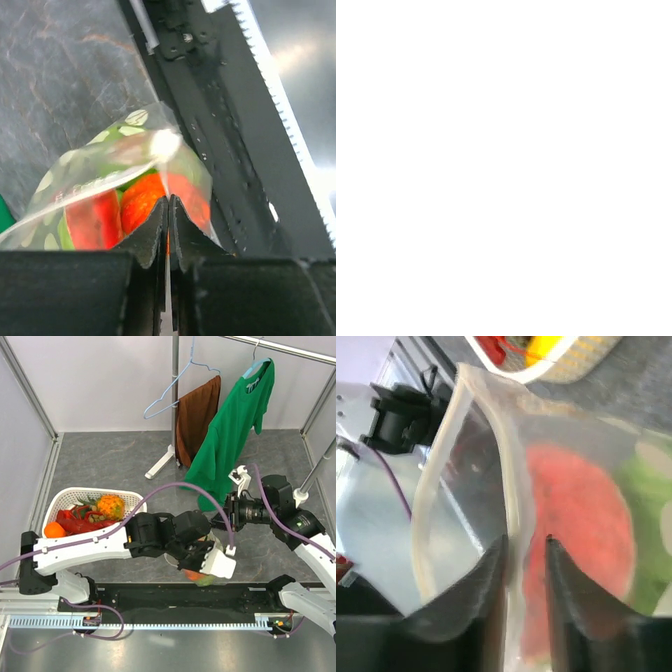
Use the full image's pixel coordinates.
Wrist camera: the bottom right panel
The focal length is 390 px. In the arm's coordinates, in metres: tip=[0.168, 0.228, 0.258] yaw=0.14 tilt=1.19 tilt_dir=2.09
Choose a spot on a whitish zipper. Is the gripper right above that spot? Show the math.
Whitish zipper: at (514, 477)
Going straight down, the gripper lands at: (528, 547)
Error right in the image ≈ -0.004 m
Error up in the image ≈ 0.027 m
Image right, in the arm's axes = (cos(yaw), sin(yaw)) = (cos(0.14), sin(0.14)) = (0.990, 0.140)
Image up, in the arm's axes = (-sin(yaw), cos(yaw)) = (-0.140, 0.990)
Move = error right × image right + error up × image up = -0.004 × (0.990, 0.140) + 0.027 × (-0.140, 0.990) = (-0.008, 0.026) m
Target = tip + move = (0.168, 0.228) + (-0.008, 0.026) = (0.160, 0.254) m
Distance to move = √((-0.008)² + 0.026²) = 0.027 m
Lined up (within 0.02 m)? 0.027 ≥ 0.02, so no
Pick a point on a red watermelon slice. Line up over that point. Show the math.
Red watermelon slice: at (579, 522)
Going straight down, the gripper lands at: (528, 547)
Error right in the image ≈ -0.001 m
Error up in the image ≈ 0.011 m
Image right, in the arm's axes = (cos(yaw), sin(yaw)) = (cos(0.14), sin(0.14)) = (0.990, 0.140)
Image up, in the arm's axes = (-sin(yaw), cos(yaw)) = (-0.140, 0.990)
Move = error right × image right + error up × image up = -0.001 × (0.990, 0.140) + 0.011 × (-0.140, 0.990) = (-0.003, 0.011) m
Target = tip + move = (0.168, 0.228) + (-0.003, 0.011) = (0.165, 0.239) m
Distance to move = √((-0.003)² + 0.011²) = 0.011 m
Lined up already (within 0.02 m)? 0.011 < 0.02, so yes
